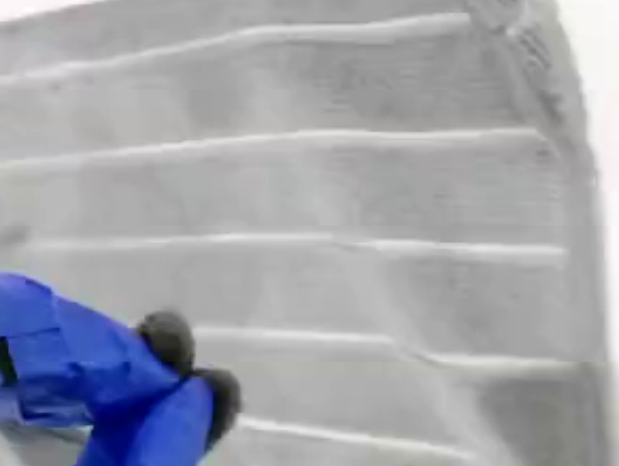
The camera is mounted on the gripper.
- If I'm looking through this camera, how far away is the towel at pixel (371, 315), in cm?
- 22.9 cm.
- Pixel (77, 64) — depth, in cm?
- 28.2 cm.
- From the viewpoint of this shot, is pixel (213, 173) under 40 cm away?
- Yes.
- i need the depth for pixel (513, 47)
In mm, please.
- 210 mm.
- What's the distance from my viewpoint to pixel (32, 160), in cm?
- 29.4 cm.
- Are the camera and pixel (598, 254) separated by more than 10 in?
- No.
